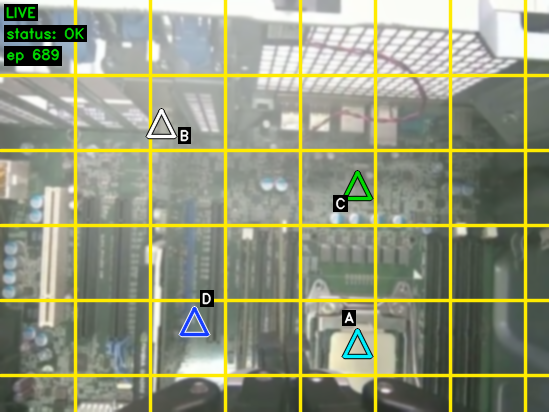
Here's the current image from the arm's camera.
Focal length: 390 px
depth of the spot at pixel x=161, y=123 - 18.6 cm
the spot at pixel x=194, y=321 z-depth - 25.3 cm
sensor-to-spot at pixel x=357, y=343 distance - 25.5 cm
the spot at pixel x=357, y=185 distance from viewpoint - 26.4 cm
